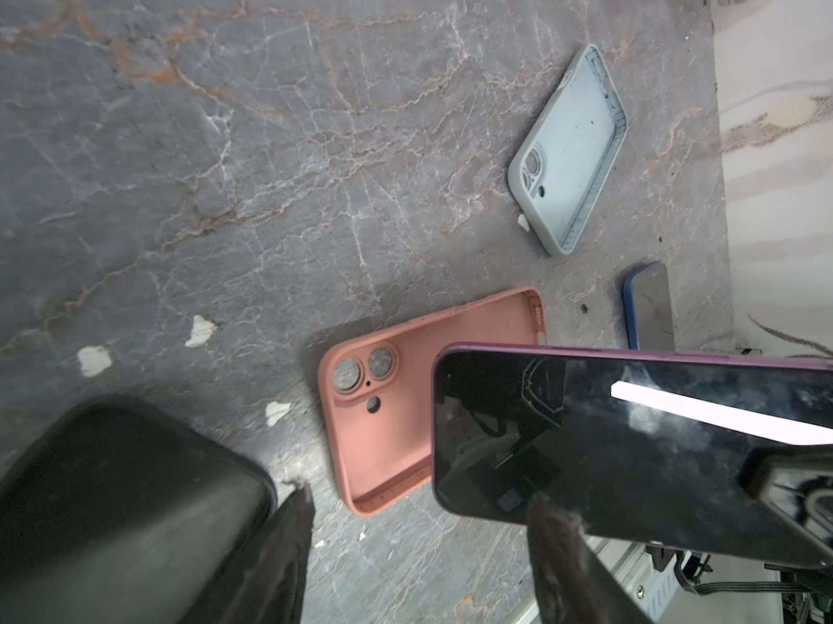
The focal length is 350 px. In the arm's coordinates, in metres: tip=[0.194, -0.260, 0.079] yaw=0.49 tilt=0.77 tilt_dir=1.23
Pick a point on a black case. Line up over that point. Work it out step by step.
Black case: at (98, 502)
Spot straight below the gripper: (320, 436)
Gap right in the image ≈ -0.070 m
Gap up in the image ≈ -0.004 m
Image right, in the arm's axes = (cos(yaw), sin(yaw)) = (cos(0.49), sin(0.49)) = (0.882, 0.471)
Image up, in the arm's axes = (-sin(yaw), cos(yaw)) = (-0.471, 0.882)
Move = gap right * image right + gap up * image up = -0.070 * (0.882, 0.471) + (-0.004) * (-0.471, 0.882) = (-0.060, -0.036) m
New position = tip + move = (0.194, -0.260) + (-0.060, -0.036) = (0.134, -0.296) m
Length of the move = sqrt((-0.060)^2 + (-0.036)^2) = 0.070 m
Lined up to begin with (within 0.02 m)? 0.070 >= 0.02, so no
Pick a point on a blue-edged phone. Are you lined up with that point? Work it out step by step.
Blue-edged phone: at (650, 308)
Spot straight below the gripper: (320, 436)
Gap right in the image ≈ 0.294 m
Gap up in the image ≈ 0.055 m
Image right, in the arm's axes = (cos(yaw), sin(yaw)) = (cos(0.49), sin(0.49)) = (0.882, 0.471)
Image up, in the arm's axes = (-sin(yaw), cos(yaw)) = (-0.471, 0.882)
Move = gap right * image right + gap up * image up = 0.294 * (0.882, 0.471) + 0.055 * (-0.471, 0.882) = (0.233, 0.187) m
New position = tip + move = (0.194, -0.260) + (0.233, 0.187) = (0.427, -0.073) m
Length of the move = sqrt(0.233^2 + 0.187^2) = 0.299 m
Lined up (within 0.02 m)? 0.299 >= 0.02, so no
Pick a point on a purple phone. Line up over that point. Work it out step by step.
Purple phone: at (639, 432)
Spot straight below the gripper: (320, 436)
Gap right in the image ≈ 0.082 m
Gap up in the image ≈ 0.009 m
Image right, in the arm's axes = (cos(yaw), sin(yaw)) = (cos(0.49), sin(0.49)) = (0.882, 0.471)
Image up, in the arm's axes = (-sin(yaw), cos(yaw)) = (-0.471, 0.882)
Move = gap right * image right + gap up * image up = 0.082 * (0.882, 0.471) + 0.009 * (-0.471, 0.882) = (0.068, 0.047) m
New position = tip + move = (0.194, -0.260) + (0.068, 0.047) = (0.262, -0.213) m
Length of the move = sqrt(0.068^2 + 0.047^2) = 0.083 m
Lined up to begin with (within 0.02 m)? 0.083 >= 0.02, so no
